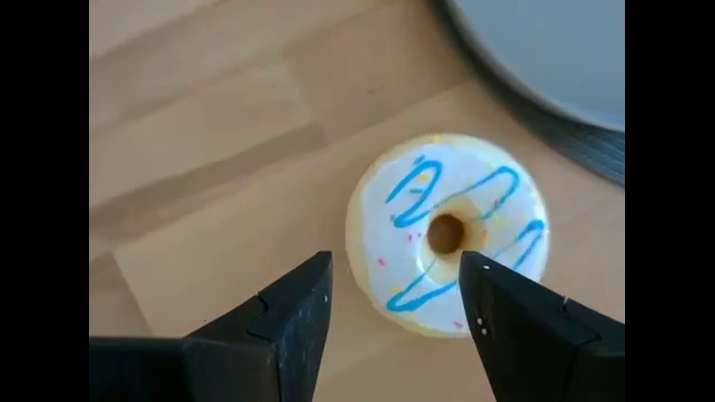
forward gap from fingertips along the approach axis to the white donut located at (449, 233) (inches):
1.9
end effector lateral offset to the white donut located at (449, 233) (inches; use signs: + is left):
-1.2
